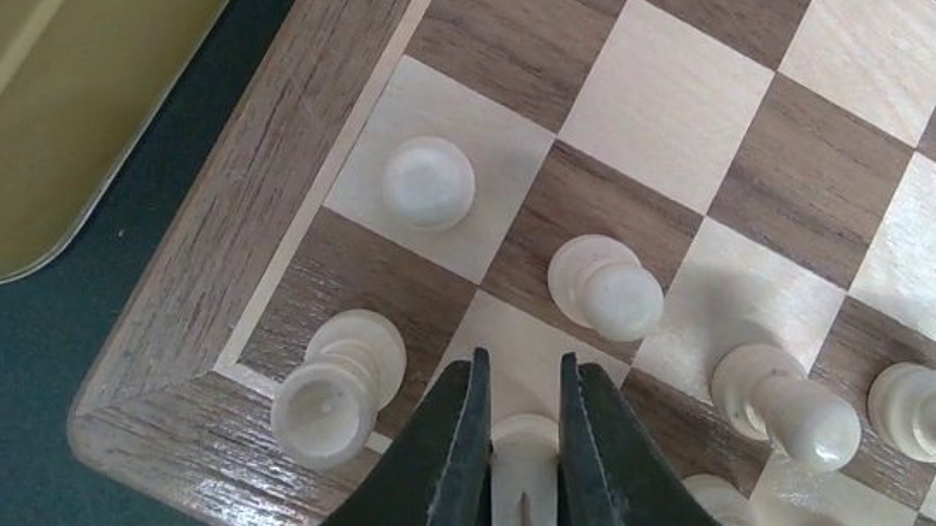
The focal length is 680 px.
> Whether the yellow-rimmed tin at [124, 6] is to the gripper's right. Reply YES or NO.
NO
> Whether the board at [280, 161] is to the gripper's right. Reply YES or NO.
NO
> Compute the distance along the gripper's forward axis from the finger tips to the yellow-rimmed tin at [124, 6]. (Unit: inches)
Estimated 1.4 in.
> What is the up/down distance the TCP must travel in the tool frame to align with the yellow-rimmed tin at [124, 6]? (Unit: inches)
Just 1.9 in up.
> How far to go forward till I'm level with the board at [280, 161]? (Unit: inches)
Roughly 1.3 in ahead of the tips.
